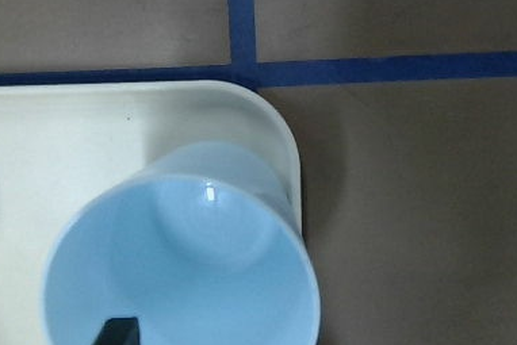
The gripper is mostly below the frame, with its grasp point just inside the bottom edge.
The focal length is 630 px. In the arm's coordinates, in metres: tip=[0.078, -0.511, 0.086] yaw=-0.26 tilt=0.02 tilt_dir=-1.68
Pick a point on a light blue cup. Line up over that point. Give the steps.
Light blue cup: at (191, 249)
Spot straight below the gripper: (320, 215)
Offset right in the picture ≈ -0.052 m
Offset up in the picture ≈ -0.013 m
Picture right, in the arm's axes = (cos(yaw), sin(yaw)) = (cos(-0.26), sin(-0.26)) = (0.966, -0.257)
Picture up, in the arm's axes = (-sin(yaw), cos(yaw)) = (0.257, 0.966)
Move = offset right × picture right + offset up × picture up = -0.052 × (0.966, -0.257) + (-0.013) × (0.257, 0.966) = (-0.054, 0.001) m
New position = tip + move = (0.078, -0.511) + (-0.054, 0.001) = (0.024, -0.510) m
Length of the move = √((-0.054)² + 0.001²) = 0.054 m
Lined up already (within 0.02 m)? 0.054 ≥ 0.02, so no
